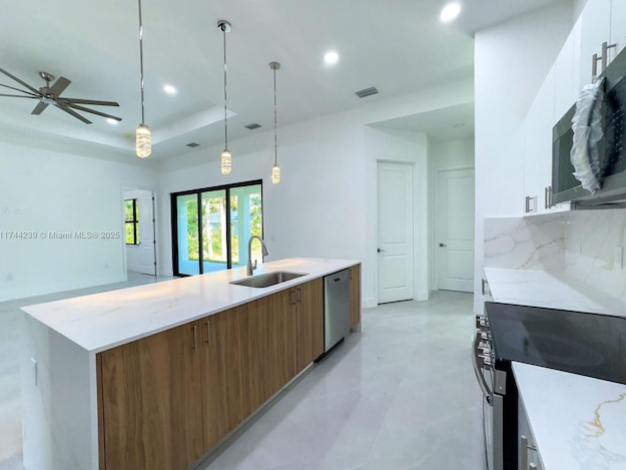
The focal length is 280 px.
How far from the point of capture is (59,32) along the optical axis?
9.08 feet

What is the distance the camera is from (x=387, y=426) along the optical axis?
71.4 inches

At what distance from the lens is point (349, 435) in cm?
174

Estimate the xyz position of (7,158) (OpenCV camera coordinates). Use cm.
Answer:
(-550, -137, 500)

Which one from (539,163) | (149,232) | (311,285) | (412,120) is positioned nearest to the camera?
(539,163)

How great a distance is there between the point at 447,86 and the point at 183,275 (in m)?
6.84

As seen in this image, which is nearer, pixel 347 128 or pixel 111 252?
pixel 347 128

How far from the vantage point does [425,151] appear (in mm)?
4587

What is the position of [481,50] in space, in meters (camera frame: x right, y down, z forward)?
(1.56, -1.71, 2.61)

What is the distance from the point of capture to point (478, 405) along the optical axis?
6.56 feet

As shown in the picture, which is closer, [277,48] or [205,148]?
[277,48]

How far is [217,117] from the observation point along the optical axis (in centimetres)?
471

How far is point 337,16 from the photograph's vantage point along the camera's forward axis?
2417mm

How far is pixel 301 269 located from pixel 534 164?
2056mm

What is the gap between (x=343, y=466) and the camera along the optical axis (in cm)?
151

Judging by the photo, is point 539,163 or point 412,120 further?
point 412,120

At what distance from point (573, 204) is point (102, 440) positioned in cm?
219

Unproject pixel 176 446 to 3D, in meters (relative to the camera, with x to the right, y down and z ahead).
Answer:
(-0.64, 0.99, 1.30)

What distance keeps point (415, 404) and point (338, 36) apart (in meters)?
3.23

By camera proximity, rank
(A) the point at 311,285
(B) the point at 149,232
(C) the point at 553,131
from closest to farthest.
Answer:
1. (C) the point at 553,131
2. (A) the point at 311,285
3. (B) the point at 149,232

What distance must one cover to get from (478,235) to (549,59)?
5.10 feet

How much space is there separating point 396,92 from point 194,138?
3908 mm

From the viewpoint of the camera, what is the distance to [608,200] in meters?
0.99
